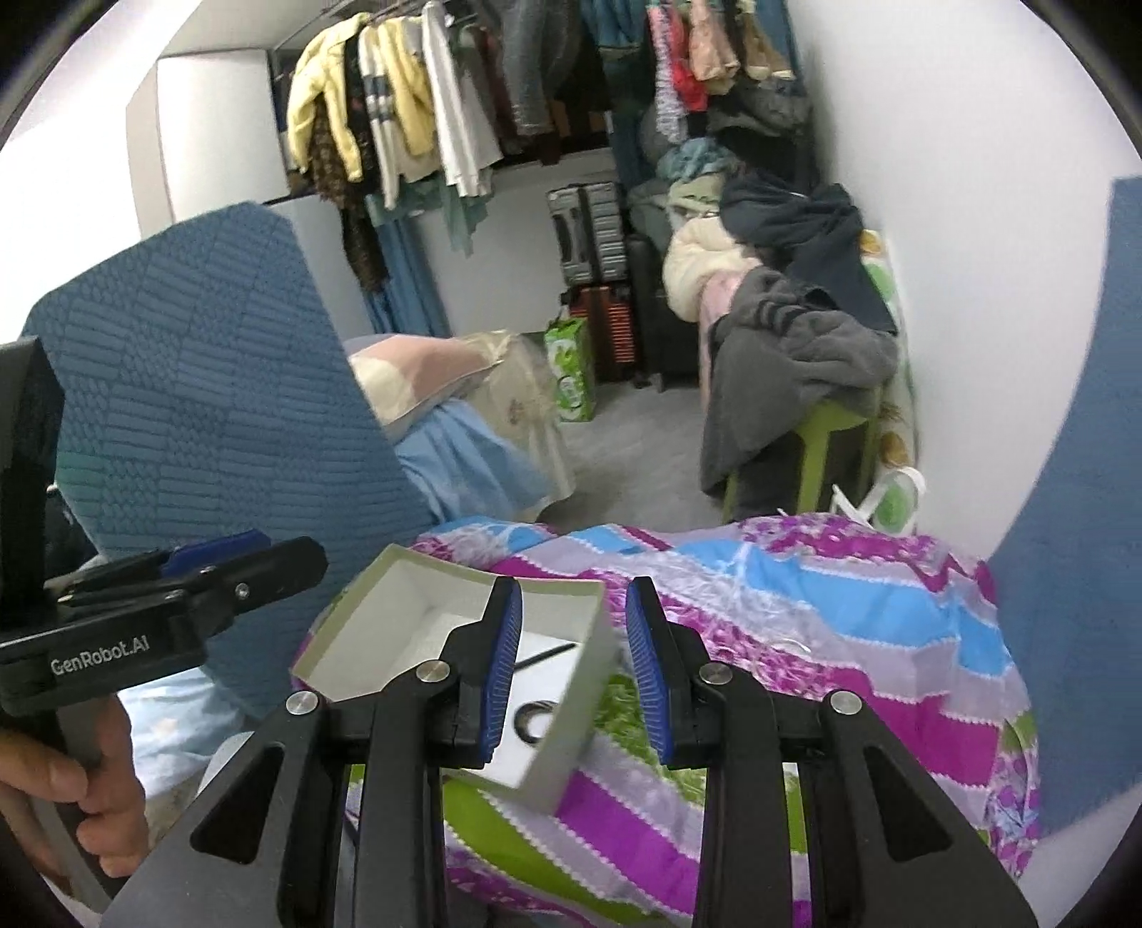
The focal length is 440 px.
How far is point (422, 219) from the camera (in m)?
2.06
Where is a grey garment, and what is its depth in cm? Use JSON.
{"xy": [783, 349], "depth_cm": 67.0}
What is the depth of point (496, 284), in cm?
222.7
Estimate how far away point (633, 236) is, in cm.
137.9
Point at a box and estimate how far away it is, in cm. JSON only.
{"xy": [569, 340], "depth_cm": 142.6}
